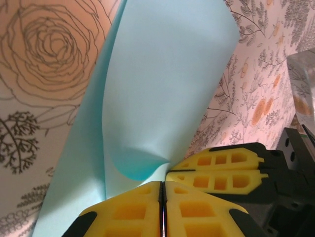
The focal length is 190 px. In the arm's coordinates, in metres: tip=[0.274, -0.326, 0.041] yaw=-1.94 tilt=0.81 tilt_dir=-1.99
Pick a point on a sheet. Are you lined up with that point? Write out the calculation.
Sheet: at (163, 84)
Spot straight below the gripper: (129, 164)
Offset right in the image ~ 0.027 m
Offset up in the image ~ 0.041 m
Image right, in the arm's axes = (cos(yaw), sin(yaw)) = (cos(-1.94), sin(-1.94)) = (-0.361, -0.933)
Image up, in the arm's axes = (-sin(yaw), cos(yaw)) = (0.933, -0.361)
Move = offset right * image right + offset up * image up = 0.027 * (-0.361, -0.933) + 0.041 * (0.933, -0.361) = (0.029, -0.040) m
Goal = tip + move = (0.274, -0.326) + (0.029, -0.040) = (0.303, -0.366) m
Distance to move = sqrt(0.029**2 + (-0.040)**2) = 0.049 m
Lined up (within 0.02 m)? 0.049 >= 0.02, so no
